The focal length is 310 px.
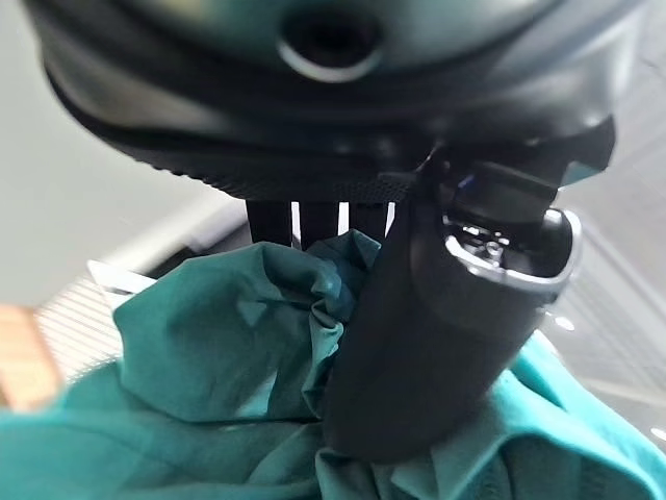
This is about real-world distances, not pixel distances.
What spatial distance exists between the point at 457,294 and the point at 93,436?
0.137 meters

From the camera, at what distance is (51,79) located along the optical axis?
0.158 feet

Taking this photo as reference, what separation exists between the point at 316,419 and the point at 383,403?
2.9cm

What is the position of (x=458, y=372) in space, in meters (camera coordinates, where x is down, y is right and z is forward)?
(0.023, 0.023, 0.065)

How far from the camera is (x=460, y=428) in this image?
0.074 meters

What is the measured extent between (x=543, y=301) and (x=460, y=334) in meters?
0.015

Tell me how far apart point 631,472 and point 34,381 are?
663 millimetres

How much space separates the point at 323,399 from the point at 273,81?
7.5 centimetres

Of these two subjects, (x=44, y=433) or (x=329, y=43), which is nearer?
(x=329, y=43)

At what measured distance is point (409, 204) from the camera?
0.062m

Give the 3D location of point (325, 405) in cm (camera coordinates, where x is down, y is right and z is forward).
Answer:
(3.8, -0.6, 8.3)

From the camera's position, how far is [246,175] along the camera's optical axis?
2.64 inches

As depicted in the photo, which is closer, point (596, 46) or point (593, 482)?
point (596, 46)

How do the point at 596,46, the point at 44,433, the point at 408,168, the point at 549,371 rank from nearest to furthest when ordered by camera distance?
the point at 596,46, the point at 408,168, the point at 549,371, the point at 44,433

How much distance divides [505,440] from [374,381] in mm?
30

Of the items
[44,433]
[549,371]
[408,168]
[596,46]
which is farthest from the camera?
[44,433]

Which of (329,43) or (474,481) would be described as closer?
(329,43)

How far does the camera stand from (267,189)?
0.249ft

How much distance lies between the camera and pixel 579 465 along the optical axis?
68 millimetres

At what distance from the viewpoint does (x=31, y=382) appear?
453 mm

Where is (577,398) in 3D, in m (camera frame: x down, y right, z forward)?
(0.036, 0.060, 0.083)

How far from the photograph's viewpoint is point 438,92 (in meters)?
0.048

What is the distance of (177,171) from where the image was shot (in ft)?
0.213
